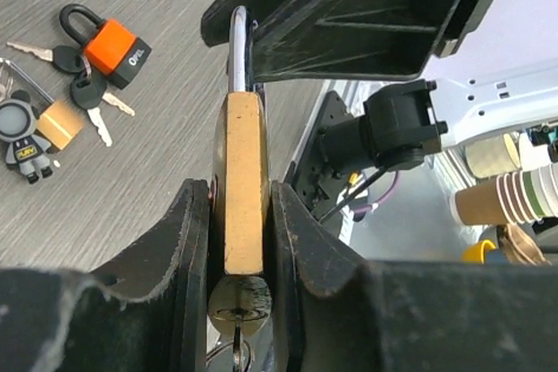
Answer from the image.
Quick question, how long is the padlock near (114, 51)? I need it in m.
~0.073 metres
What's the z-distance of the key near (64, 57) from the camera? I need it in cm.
~34.2 centimetres
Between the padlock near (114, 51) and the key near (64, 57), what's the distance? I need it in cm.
~3.7 centimetres
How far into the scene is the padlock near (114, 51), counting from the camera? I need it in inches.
~14.1 inches
